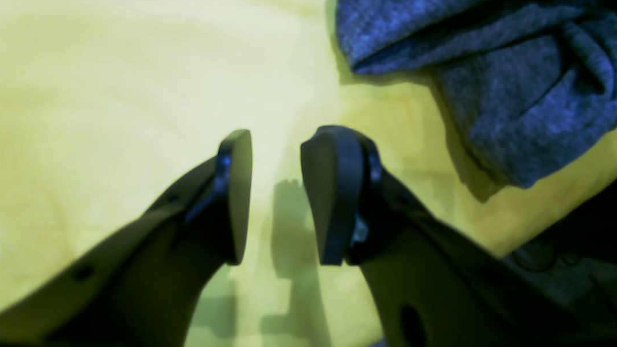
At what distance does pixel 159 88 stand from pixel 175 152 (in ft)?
0.101

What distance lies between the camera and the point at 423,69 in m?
0.171

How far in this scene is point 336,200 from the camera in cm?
8.5

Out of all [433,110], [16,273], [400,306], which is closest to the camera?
[400,306]

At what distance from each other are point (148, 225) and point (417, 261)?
0.062 metres

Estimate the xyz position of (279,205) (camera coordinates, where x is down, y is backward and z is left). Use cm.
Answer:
(1.6, -15.3, 1.4)

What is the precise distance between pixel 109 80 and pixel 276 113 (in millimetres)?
77

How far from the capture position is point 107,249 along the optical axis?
0.205 ft

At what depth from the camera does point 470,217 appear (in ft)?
0.570

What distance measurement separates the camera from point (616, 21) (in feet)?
0.556

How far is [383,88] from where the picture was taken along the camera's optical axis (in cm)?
16.6

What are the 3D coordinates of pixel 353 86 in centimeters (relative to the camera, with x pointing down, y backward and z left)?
(-4.5, -16.2, -2.3)

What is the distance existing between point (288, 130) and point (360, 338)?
11.1 cm

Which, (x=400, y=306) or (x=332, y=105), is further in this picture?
(x=332, y=105)

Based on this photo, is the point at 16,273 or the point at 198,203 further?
the point at 16,273

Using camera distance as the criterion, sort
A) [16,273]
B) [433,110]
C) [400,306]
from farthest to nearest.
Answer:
[433,110]
[16,273]
[400,306]

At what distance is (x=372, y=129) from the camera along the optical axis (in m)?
0.164

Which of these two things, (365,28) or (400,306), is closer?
(400,306)

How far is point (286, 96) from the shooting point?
15.5 cm

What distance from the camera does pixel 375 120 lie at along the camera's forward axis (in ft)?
0.539

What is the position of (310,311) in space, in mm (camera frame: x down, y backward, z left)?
(68, -154, -1)

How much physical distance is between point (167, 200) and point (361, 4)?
132 mm

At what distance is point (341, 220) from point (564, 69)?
176mm
